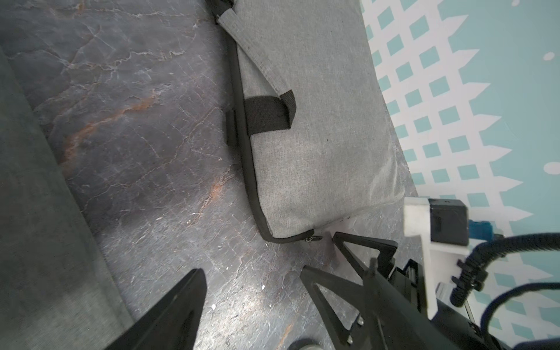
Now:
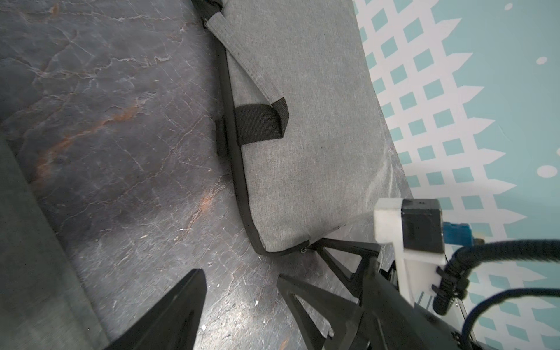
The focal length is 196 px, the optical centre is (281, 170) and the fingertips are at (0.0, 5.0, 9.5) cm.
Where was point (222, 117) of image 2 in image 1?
[232, 108]
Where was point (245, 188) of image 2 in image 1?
[254, 176]
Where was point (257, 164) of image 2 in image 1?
[266, 153]
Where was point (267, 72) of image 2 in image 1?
[276, 66]
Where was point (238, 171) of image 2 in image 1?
[247, 159]
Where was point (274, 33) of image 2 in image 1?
[282, 29]
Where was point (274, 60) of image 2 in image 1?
[282, 55]
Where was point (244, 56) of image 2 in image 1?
[254, 50]
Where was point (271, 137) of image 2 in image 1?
[279, 128]
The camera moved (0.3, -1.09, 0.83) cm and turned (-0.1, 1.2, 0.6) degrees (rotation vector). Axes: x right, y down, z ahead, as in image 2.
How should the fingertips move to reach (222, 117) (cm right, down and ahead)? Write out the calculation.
Match in image 1: (232, 108)
Lens distortion: small
Corrected for the turn = (232, 108) rotated by (0.1, -1.2, -0.6) degrees = (227, 108)
Disparity in y = 108 − 117 = -9 px, too small to triangulate
Depth by eye ≈ 21.9 cm
Right of the camera ≈ -6.6 cm
Down from the camera ≈ -5.6 cm
Offset = (right, down, depth) − fingertips = (-6.6, -5.6, 21.9) − (0.0, 5.0, 9.5) = (-6.6, -10.6, 12.4) cm
Would closing now pinch that exact spot? no
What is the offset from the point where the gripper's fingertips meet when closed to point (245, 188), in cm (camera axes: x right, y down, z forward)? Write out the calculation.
Match in image 1: (254, 176)
Lens distortion: small
Corrected for the turn = (254, 176) rotated by (0.1, -1.2, -0.6) degrees = (250, 176)
Disparity in y = 176 − 188 = -12 px
Pixels from centre = 176 − 170 = 6 px
Depth = (focal length × move down − pixels from centre × move ahead) / disparity = (196 × (-1.09) − 6 × 0.83) / (-12) = (-213.64 − 4.98) / (-12) = -218.62 / (-12) = 18.2 cm
Right of the camera = (x − centre x) × depth / focal length = (245 − 281) × 18.2 / 196 = -3.3 cm
Down from the camera = (y − centre y) × depth / focal length = (188 − 170) × 18.2 / 196 = 1.7 cm
Offset = (right, down, depth) − fingertips = (-3.3, 1.7, 18.2) − (0.0, 5.0, 9.5) = (-3.3, -3.3, 8.7) cm
Would closing now pinch that exact spot? no
